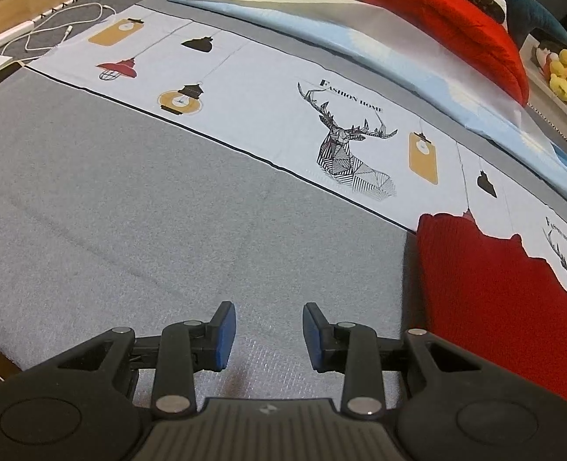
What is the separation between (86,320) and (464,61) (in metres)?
0.98

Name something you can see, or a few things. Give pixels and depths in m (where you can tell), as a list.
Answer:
- white cable (68, 22)
- red pillow (450, 26): 0.636 m
- small red knitted garment (504, 306)

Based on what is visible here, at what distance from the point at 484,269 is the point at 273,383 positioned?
1.092 feet

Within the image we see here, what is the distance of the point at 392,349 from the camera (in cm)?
9.2

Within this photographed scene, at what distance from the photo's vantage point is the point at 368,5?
0.62m

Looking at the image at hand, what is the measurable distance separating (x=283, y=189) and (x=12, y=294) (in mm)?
321

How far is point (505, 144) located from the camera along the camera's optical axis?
27.18 inches

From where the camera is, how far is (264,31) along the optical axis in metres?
0.62

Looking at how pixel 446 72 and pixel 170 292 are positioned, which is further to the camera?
pixel 446 72

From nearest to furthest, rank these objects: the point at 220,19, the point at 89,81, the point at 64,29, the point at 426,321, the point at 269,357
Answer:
1. the point at 269,357
2. the point at 426,321
3. the point at 89,81
4. the point at 64,29
5. the point at 220,19

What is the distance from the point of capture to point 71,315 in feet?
0.78

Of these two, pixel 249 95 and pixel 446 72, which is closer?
pixel 249 95

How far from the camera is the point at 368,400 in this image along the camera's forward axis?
0.06 m

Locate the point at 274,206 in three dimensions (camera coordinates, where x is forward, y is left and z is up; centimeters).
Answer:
(36.7, 1.0, 2.7)

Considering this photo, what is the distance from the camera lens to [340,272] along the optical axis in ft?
1.14

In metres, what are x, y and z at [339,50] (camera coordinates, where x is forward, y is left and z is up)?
(0.648, -0.128, 0.404)

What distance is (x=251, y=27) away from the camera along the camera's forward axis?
61.7cm

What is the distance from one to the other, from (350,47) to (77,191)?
0.64 meters
